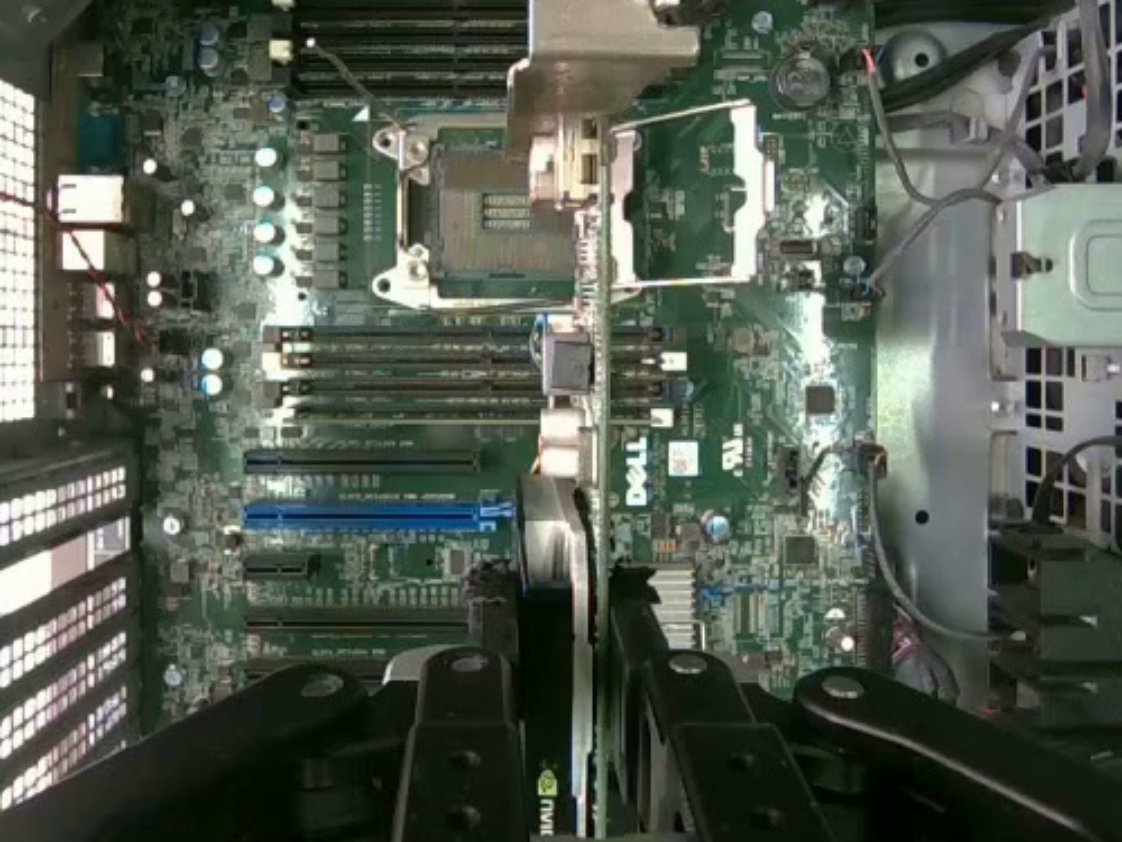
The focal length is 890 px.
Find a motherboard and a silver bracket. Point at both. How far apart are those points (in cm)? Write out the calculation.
Motherboard: at (378, 328), depth ~ 33.7 cm
Silver bracket: at (1102, 266), depth ~ 26.2 cm
Difference across the image ~ 22.9 cm
Depth difference = 33.7 - 26.2 = 7.5 cm
Distance = sqrt(difference across the image**2 + depth difference**2) = sqrt(22.9**2 + 7.5**2) = 24.1 cm
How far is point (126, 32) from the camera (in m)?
0.343
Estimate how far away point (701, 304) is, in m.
0.341
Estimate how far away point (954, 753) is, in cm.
8.8
